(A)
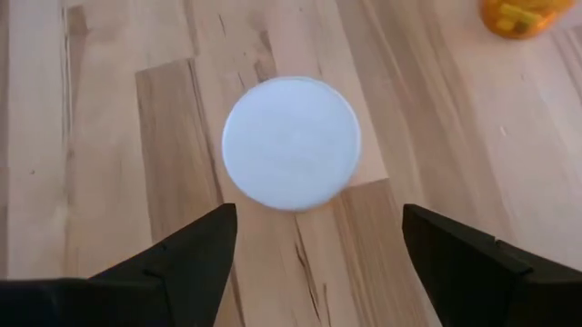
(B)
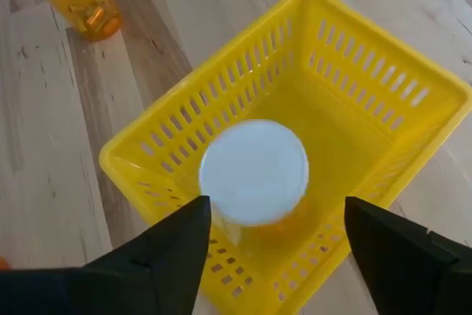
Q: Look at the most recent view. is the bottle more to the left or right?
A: left
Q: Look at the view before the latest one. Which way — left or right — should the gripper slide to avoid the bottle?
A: left
